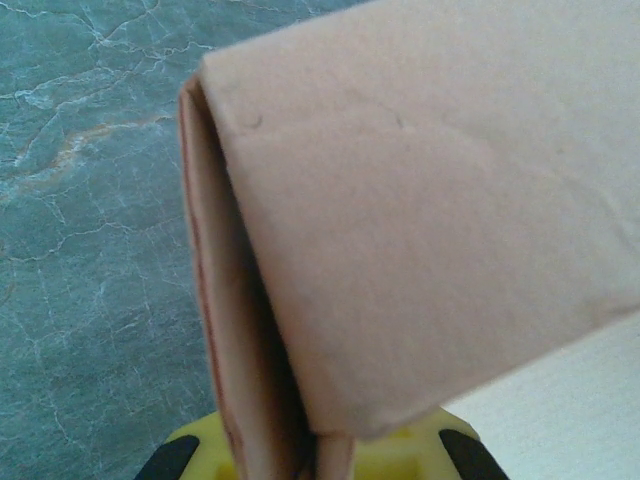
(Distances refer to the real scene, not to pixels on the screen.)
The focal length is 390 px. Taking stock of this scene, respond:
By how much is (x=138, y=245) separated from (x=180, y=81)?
0.095m

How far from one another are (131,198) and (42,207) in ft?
0.116

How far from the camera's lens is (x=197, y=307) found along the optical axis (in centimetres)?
18.6

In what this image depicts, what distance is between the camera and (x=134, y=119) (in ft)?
0.639

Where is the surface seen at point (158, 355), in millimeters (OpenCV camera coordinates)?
(-69, 50, 172)

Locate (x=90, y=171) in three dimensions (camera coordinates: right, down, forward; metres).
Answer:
(-0.102, -0.032, 0.178)

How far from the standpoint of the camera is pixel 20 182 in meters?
0.163

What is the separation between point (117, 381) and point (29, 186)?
0.295 ft

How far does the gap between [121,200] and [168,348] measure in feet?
0.234

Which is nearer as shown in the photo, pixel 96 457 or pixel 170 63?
pixel 96 457

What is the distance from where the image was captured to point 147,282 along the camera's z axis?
0.584ft

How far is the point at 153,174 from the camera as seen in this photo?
192 millimetres

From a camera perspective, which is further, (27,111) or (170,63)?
(170,63)

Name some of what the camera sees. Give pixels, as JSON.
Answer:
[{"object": "paper box", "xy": [420, 219]}]

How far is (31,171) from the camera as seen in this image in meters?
0.166

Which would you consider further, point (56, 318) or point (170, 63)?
point (170, 63)

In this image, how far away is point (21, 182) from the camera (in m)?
0.163

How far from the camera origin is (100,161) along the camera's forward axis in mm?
182
